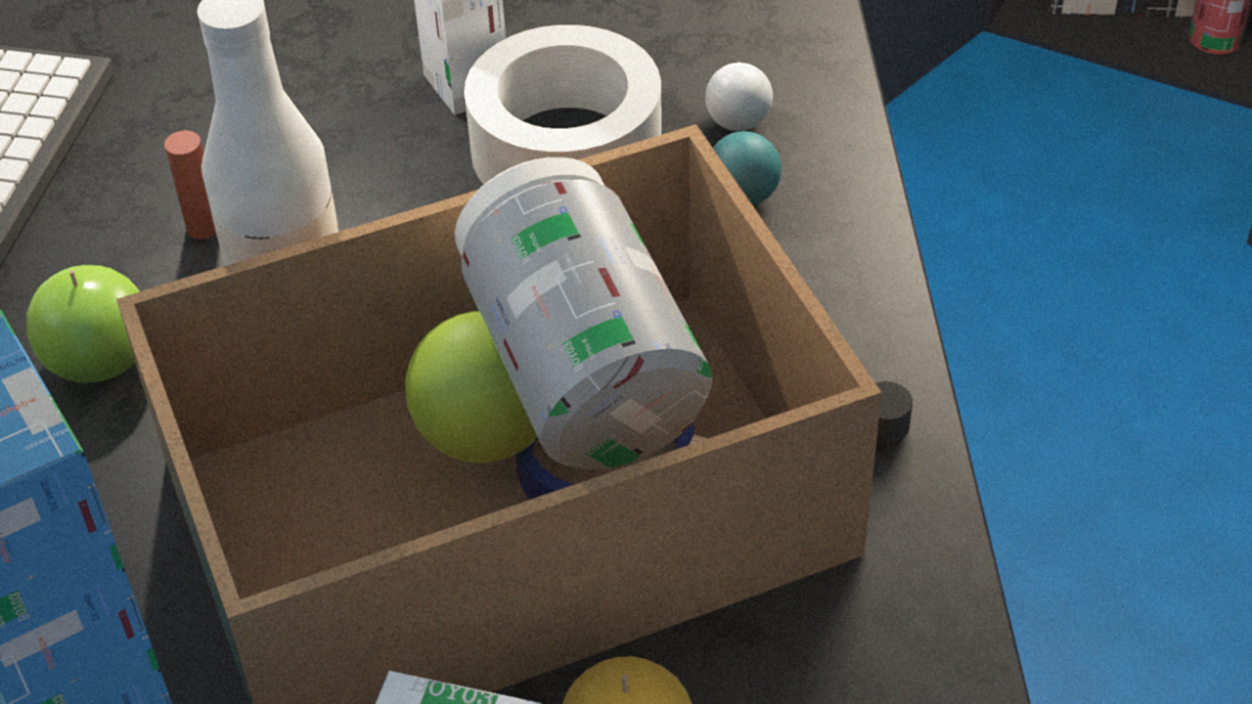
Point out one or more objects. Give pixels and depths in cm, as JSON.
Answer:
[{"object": "ball", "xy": [738, 97], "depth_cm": 116.2}, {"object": "cap", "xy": [893, 413], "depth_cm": 101.0}]

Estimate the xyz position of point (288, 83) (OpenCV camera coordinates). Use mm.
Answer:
(-209, -166, 1232)

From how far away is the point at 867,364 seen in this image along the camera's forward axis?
3.479 feet

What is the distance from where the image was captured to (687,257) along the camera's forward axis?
1.070 metres

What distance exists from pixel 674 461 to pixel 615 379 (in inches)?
1.74

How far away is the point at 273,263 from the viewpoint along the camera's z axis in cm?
95.4

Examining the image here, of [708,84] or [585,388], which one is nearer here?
[585,388]

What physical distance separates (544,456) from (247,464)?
15.2 centimetres

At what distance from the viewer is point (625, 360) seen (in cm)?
85.4

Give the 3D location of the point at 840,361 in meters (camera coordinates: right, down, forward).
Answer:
(0.097, 0.004, 0.903)

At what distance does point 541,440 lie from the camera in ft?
2.885

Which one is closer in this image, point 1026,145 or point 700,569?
point 700,569

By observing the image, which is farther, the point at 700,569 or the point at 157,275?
the point at 157,275

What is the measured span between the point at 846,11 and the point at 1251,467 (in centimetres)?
95.7

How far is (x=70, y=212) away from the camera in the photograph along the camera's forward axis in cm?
115.7

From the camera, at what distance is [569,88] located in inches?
47.20

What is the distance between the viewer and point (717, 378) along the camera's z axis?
1.052 metres

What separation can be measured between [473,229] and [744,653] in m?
0.236
